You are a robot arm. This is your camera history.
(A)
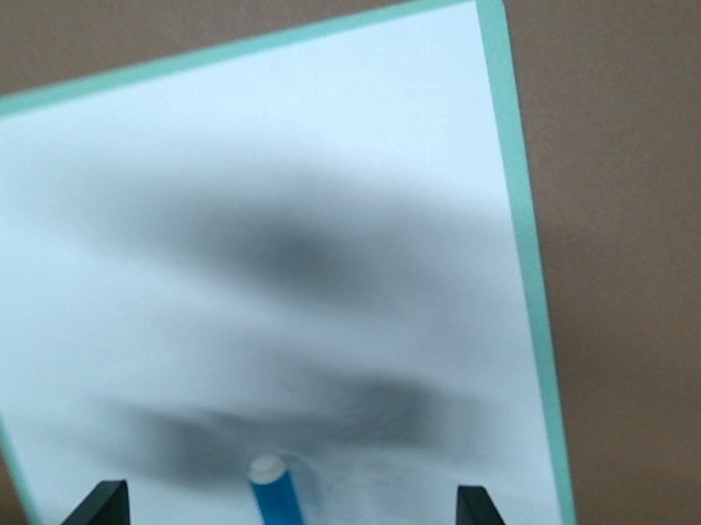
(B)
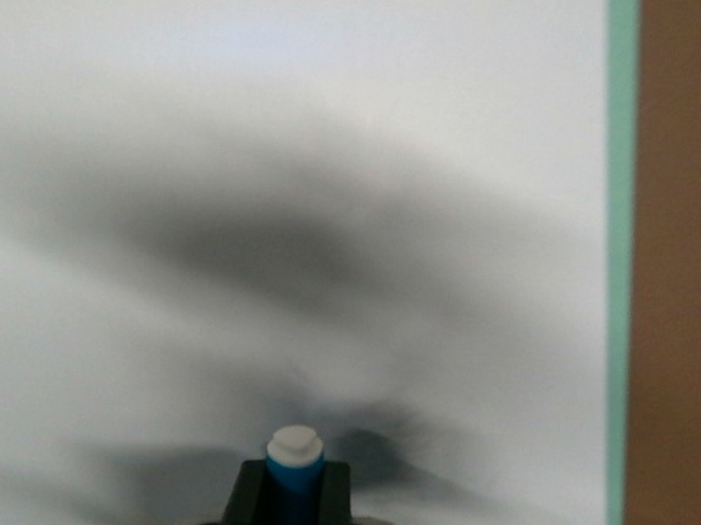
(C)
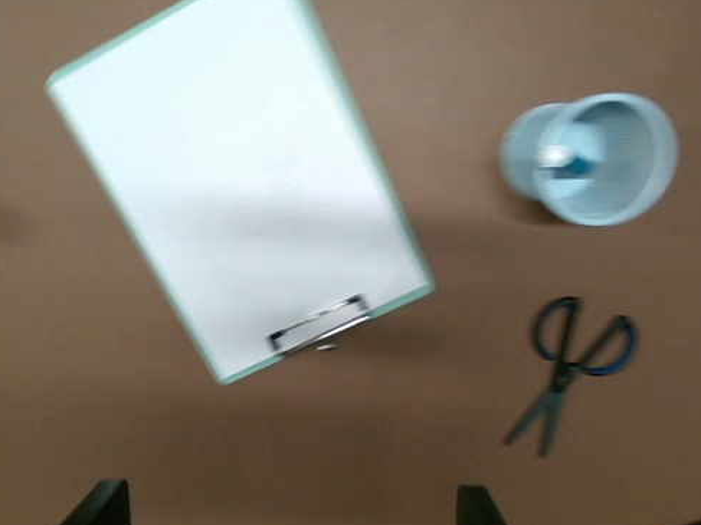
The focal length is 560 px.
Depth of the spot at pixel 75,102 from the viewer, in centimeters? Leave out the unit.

47.2

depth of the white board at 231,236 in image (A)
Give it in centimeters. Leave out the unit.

20.5

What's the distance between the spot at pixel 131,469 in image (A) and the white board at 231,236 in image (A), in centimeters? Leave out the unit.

10.4

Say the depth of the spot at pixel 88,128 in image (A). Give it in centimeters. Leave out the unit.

19.8

